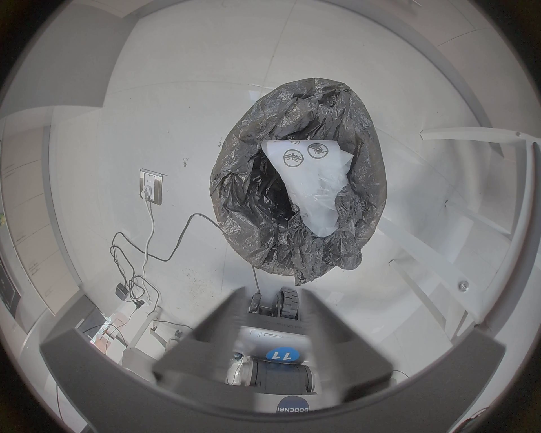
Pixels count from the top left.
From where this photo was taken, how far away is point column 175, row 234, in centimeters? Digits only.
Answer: 50.4
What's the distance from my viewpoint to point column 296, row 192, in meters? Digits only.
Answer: 0.171
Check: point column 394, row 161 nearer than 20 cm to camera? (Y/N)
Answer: N
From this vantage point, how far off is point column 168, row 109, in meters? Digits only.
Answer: 0.343
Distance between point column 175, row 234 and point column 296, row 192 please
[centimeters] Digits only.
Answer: 53.2
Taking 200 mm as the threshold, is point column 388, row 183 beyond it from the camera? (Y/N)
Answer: Y
